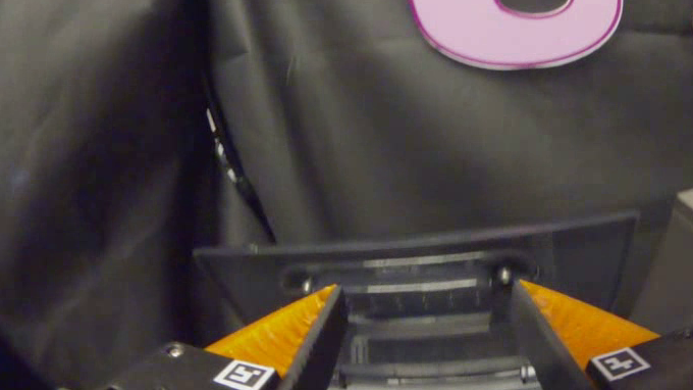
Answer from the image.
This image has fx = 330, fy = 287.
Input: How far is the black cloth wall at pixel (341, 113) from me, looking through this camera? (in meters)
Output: That's 0.42m.
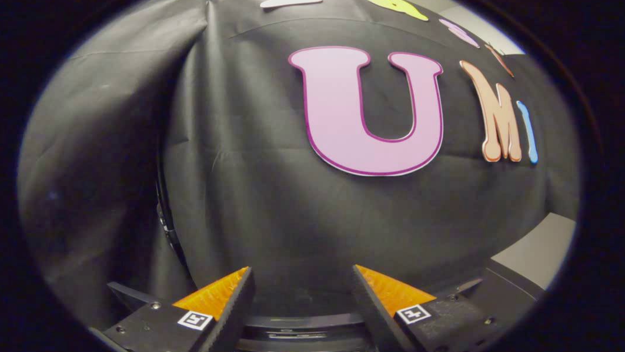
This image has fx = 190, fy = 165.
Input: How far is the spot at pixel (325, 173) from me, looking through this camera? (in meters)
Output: That's 0.32m.
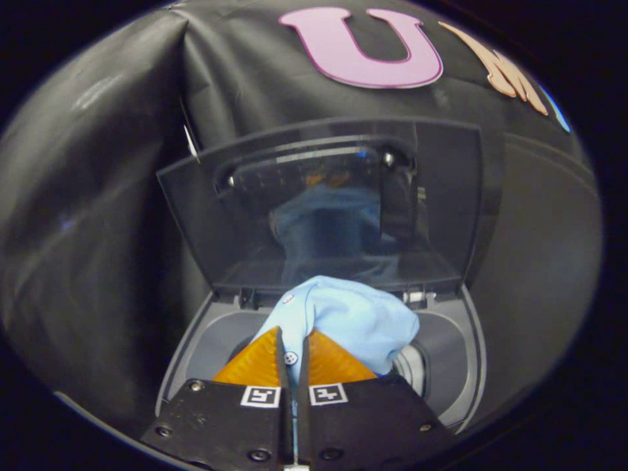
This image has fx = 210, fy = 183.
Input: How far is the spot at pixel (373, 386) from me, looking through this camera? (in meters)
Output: That's 0.06m.
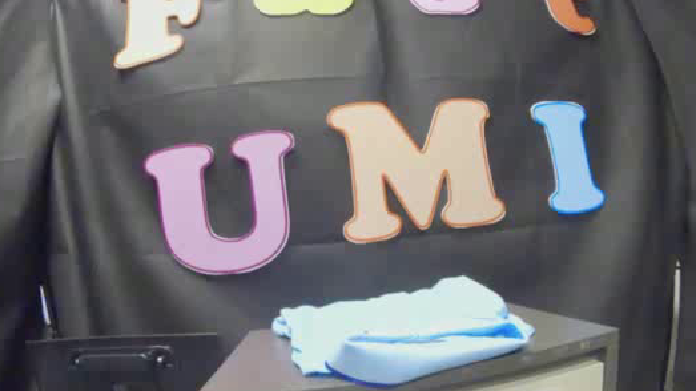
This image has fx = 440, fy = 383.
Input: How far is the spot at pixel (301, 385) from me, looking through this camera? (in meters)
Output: That's 0.31m.
